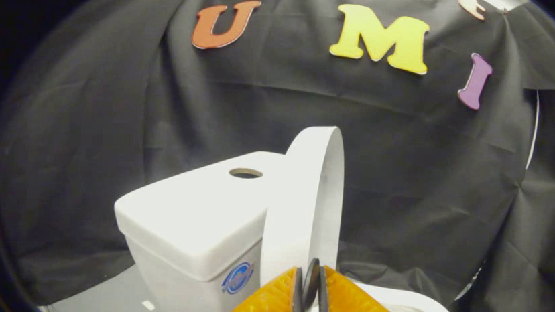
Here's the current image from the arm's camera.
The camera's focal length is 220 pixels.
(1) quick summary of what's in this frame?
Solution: A white toilet with its lid up stands in front of a black sheet with colorful letters on it, with the gripper's orange fingertips at the bottom edge.
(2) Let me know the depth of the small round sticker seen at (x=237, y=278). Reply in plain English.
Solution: The depth is 6.5 in.
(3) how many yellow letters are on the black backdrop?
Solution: There is one yellow letter, the M.
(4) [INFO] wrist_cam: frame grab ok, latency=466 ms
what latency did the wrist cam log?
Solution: It logged 466 ms.
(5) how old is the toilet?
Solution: Can't tell its age from a photo.
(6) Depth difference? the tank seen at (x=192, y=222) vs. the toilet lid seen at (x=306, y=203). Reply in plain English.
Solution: 1.0 in more distance.
